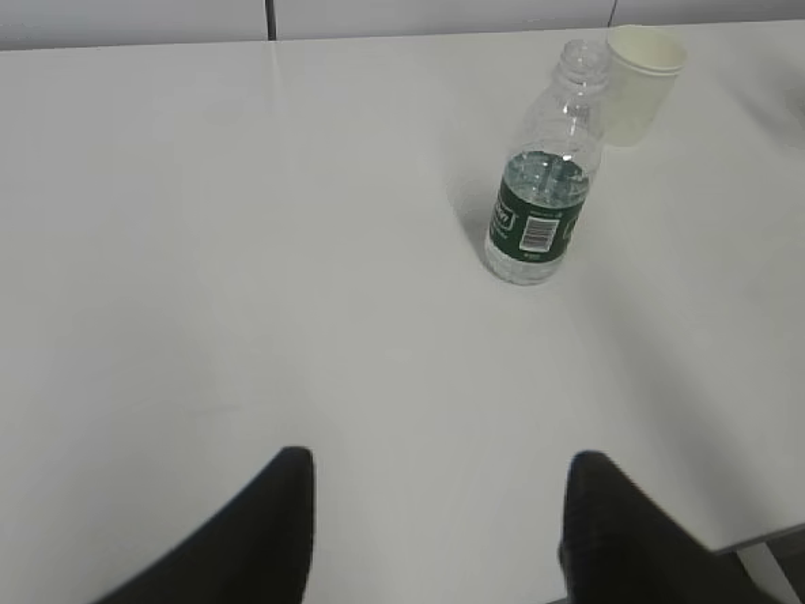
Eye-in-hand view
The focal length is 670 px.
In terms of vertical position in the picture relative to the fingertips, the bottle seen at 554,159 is further up.
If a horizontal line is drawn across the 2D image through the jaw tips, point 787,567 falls below it.
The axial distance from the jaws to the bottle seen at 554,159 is 29.5 cm.
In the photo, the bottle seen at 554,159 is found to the right of the gripper.
